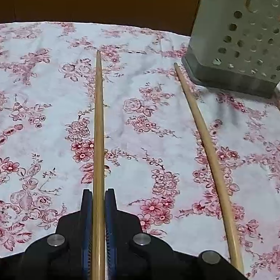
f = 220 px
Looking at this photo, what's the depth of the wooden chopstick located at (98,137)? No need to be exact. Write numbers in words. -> six inches
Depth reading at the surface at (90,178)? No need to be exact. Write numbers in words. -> six inches
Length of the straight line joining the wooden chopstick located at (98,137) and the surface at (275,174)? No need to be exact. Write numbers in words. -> six inches
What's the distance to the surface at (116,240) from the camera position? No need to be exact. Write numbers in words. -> three inches
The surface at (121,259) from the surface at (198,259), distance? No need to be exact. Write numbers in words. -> one inch
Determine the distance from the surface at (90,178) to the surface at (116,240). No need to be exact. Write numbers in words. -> three inches
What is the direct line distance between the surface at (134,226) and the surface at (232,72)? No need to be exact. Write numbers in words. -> eight inches
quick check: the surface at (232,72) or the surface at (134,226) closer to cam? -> the surface at (134,226)
